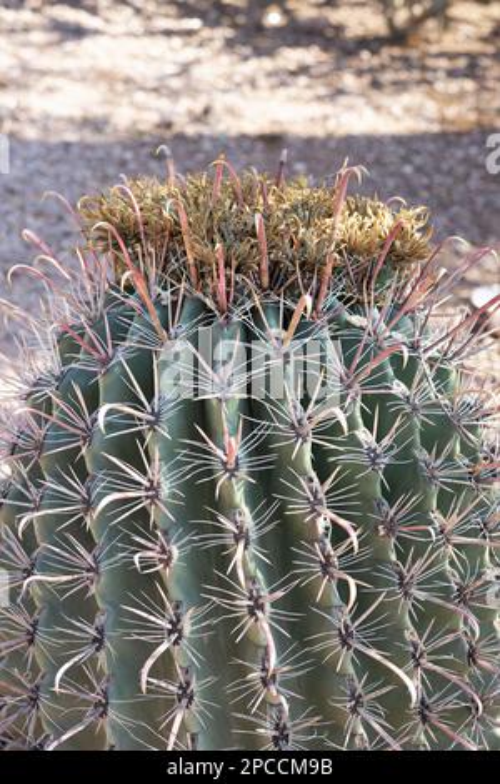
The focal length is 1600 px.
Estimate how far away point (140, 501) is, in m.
1.218
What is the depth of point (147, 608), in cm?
122.3
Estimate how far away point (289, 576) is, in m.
1.226
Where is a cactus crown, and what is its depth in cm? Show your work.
Position in the image: (257, 227)
Endpoints: (80, 211), (427, 241)
Size in pixels = √((427 − 80)² + (241 − 211)²) = 348 px
Real size ≈ 28.0 cm
Depth = focal length × real size ÷ size in pixels = 1600 × 28.0 ÷ 348 = 128.7 cm
